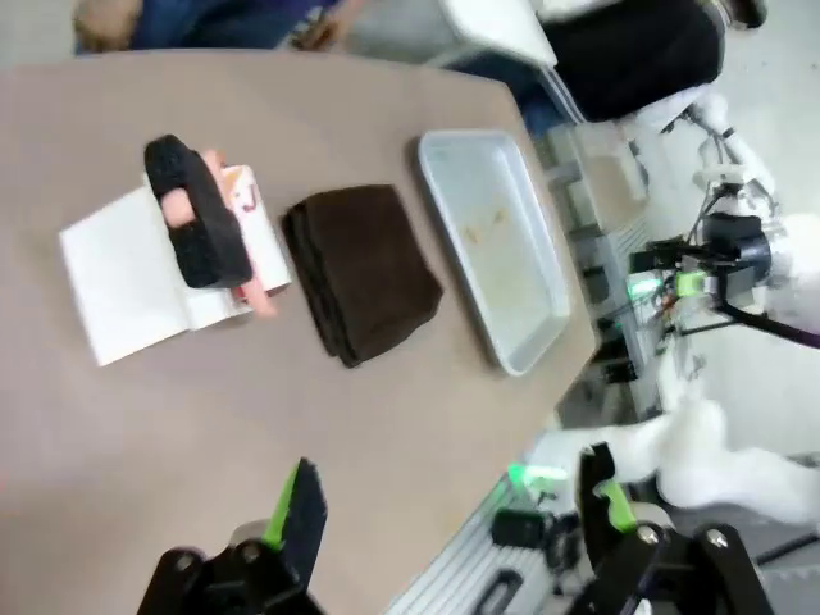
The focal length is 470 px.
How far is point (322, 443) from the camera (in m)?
0.408
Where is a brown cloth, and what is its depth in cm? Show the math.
Position in the image: (368, 282)
Opposite edges: (325, 193), (396, 345)
Size in the image = √((396 − 325)² + (345 − 193)²) = 168 px
Physical size ≈ 17.5 cm
Depth = focal length × physical size ÷ size in the image = 470 × 17.5 ÷ 168 = 49.0 cm
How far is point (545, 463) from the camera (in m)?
0.876
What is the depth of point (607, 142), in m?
2.269
